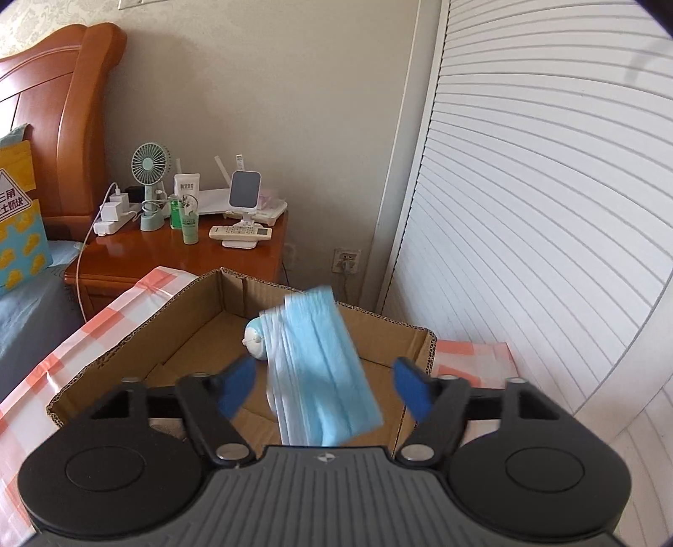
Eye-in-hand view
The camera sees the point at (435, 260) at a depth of 663 mm.
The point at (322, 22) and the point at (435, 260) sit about 665 mm from each other.
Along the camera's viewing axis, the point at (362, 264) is 1006 mm out.
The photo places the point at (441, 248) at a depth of 633 mm.
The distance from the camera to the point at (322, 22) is 583 mm.
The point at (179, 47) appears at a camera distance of 572 mm.
